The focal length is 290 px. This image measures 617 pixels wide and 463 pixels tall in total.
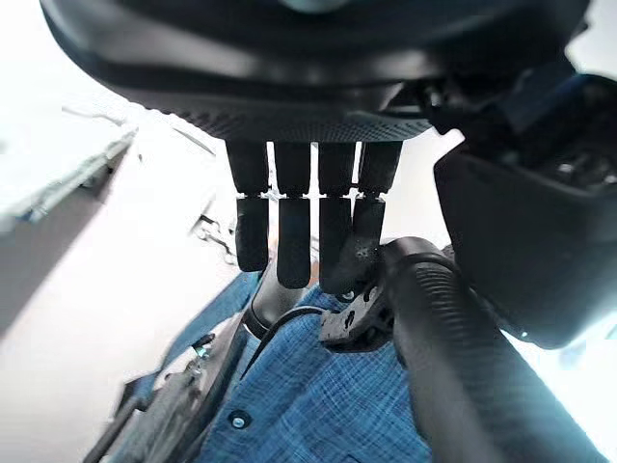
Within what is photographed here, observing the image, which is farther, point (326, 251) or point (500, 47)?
point (326, 251)

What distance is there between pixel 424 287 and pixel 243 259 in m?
0.076

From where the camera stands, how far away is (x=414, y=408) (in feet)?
0.212

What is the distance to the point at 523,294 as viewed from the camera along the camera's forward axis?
0.065 m

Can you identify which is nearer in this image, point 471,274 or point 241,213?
point 471,274

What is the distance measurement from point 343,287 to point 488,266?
63 millimetres

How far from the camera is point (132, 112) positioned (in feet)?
3.101

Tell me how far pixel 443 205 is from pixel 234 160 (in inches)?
3.03

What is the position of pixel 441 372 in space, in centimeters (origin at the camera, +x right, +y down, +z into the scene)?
(2.5, 2.8, 6.3)

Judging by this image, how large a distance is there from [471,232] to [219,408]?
0.678ft

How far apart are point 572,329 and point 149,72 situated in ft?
0.310

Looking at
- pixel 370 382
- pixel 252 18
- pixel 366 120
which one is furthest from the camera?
pixel 370 382

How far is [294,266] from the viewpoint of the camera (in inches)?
5.15

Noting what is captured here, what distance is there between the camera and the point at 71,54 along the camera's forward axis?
0.160 feet

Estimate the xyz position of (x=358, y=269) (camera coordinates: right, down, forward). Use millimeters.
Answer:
(15, 11, 121)

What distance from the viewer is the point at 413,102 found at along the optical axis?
6.1 cm

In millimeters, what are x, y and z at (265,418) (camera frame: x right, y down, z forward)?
(-37, 115, 192)

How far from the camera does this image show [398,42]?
47 mm

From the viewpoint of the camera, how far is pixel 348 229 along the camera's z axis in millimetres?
121

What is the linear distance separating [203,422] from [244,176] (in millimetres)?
181

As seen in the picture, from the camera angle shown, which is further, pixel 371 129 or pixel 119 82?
pixel 371 129

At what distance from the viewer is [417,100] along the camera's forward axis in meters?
0.060

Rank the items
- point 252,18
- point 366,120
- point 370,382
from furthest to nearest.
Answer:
point 370,382 → point 366,120 → point 252,18
